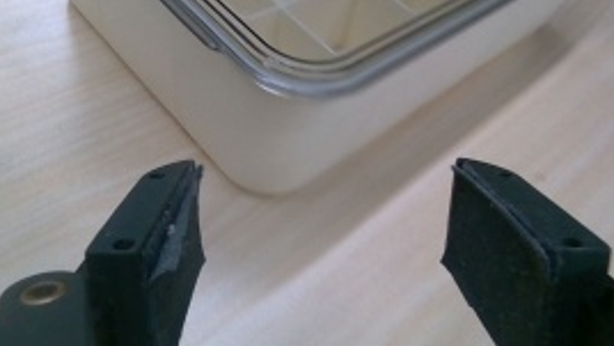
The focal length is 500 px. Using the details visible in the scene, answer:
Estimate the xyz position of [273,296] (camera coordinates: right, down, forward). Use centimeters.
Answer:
(-1.4, 4.9, 19.9)

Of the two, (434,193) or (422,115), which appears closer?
(434,193)

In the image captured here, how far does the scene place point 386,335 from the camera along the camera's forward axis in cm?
20.2

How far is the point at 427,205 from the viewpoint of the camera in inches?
9.61

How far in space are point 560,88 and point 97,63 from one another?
278mm

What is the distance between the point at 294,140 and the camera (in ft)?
0.61

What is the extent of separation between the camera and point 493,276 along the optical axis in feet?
0.29

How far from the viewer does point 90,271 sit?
0.07m

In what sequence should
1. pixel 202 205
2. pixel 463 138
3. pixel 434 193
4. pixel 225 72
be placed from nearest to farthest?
pixel 225 72
pixel 202 205
pixel 434 193
pixel 463 138

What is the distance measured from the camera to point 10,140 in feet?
0.69

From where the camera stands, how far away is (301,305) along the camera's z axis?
0.20 m

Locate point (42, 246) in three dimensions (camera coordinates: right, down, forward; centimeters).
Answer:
(-10.3, 2.9, 18.8)

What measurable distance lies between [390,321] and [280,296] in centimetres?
4.6

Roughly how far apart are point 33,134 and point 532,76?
291 mm

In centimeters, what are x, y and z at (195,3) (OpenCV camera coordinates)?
(-3.8, -5.7, 16.5)

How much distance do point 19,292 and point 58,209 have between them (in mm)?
146

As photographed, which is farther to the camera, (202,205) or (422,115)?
(422,115)

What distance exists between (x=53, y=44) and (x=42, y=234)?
0.11 meters

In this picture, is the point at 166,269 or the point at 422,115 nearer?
the point at 166,269

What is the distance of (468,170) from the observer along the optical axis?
0.10 m

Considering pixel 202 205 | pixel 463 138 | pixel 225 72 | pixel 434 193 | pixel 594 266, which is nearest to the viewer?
pixel 594 266

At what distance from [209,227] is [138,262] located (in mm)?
142

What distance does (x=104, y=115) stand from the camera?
22.8 centimetres
